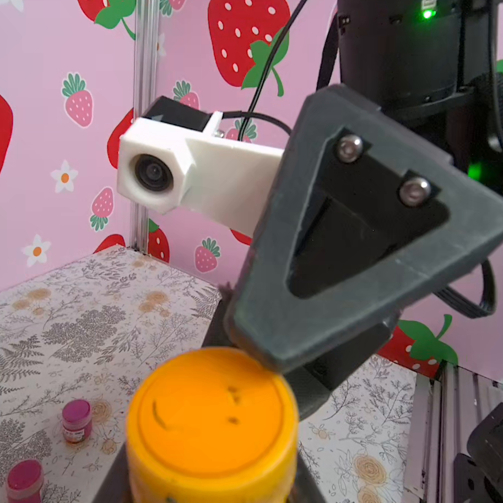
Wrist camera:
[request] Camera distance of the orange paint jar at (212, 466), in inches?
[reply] Somewhere near 2.4in.
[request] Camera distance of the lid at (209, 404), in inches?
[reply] Somewhere near 2.8in.
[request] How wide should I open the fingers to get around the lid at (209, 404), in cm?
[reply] I'd estimate 2.6cm.
